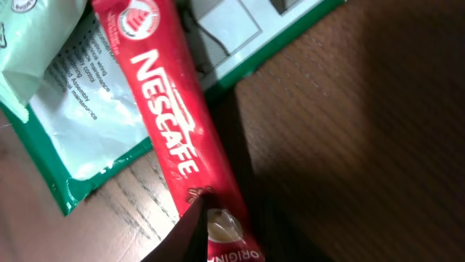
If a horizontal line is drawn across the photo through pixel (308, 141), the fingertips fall below it.
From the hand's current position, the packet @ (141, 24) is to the left.
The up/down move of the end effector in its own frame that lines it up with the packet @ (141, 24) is 7.1cm up.
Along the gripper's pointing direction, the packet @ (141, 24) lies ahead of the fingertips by 1.6cm.
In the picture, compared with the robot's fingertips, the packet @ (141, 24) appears higher.
